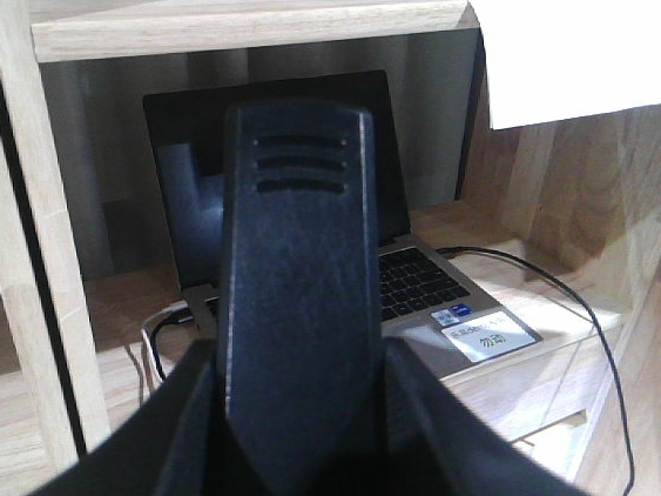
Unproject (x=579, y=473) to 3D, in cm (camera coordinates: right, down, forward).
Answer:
(33.9, 30.7, 82.1)

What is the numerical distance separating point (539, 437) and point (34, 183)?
64.1 cm

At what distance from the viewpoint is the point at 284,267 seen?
11.0cm

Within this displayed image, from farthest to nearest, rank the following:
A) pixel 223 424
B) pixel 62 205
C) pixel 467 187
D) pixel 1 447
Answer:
pixel 467 187, pixel 1 447, pixel 62 205, pixel 223 424

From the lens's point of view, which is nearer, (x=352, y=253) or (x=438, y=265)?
(x=352, y=253)

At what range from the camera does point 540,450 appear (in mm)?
726

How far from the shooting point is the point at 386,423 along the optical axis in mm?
101

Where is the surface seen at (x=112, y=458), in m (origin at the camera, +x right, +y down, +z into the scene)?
(-0.028, 0.027, 0.073)

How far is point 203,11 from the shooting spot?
303 mm

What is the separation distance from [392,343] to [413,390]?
0.068 feet

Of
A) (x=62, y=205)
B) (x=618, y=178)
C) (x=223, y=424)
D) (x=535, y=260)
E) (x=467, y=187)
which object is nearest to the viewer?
(x=223, y=424)

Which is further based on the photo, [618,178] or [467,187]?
[467,187]

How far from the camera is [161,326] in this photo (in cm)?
57.5

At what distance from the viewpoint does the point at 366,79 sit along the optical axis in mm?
719

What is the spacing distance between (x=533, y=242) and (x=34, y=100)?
25.70 inches

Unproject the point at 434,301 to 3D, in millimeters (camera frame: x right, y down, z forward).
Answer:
(113, 58, 633)

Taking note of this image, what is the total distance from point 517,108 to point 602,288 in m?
0.402

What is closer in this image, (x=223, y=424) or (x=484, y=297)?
(x=223, y=424)

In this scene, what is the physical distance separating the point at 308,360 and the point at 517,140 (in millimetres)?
718

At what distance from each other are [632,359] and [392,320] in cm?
31.1

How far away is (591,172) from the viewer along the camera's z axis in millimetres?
671

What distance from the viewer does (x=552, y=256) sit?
75.0cm

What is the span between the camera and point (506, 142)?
777mm
